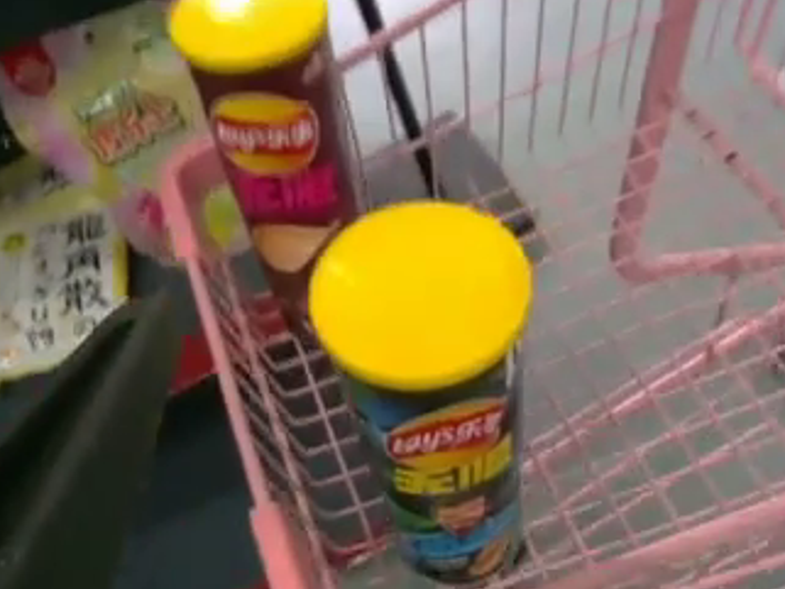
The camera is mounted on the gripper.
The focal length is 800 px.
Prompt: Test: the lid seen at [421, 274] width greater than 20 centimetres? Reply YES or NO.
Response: NO.

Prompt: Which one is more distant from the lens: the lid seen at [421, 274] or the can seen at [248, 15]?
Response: The can.

